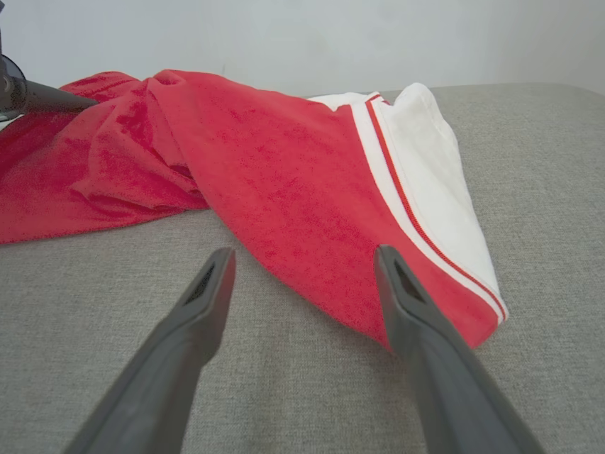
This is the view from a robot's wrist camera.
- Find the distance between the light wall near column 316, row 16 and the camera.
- 54.3 cm.
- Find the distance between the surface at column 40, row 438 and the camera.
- 14.9 cm.
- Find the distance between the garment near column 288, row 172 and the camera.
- 19.7 cm.
